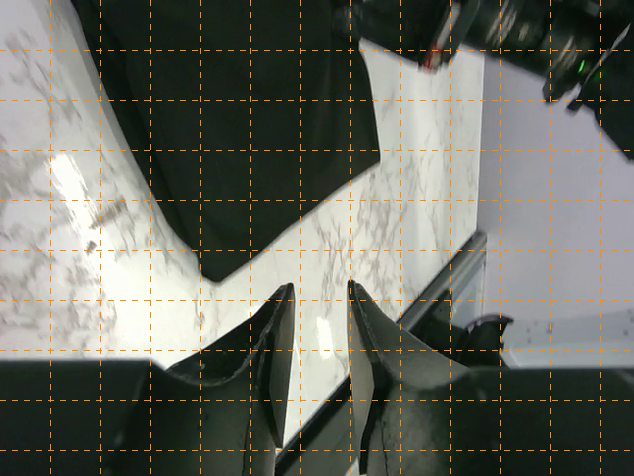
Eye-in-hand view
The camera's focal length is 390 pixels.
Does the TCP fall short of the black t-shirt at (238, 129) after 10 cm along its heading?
yes
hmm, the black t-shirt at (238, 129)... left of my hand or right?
left
